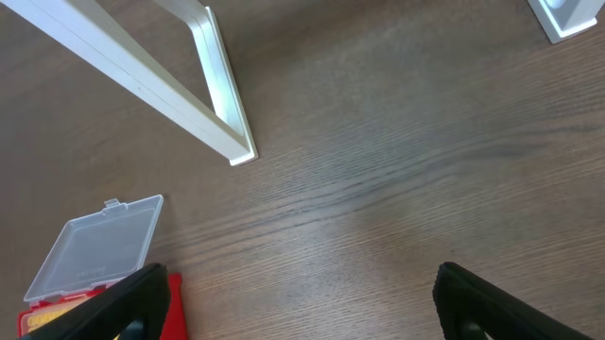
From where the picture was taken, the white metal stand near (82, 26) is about 14 cm away.
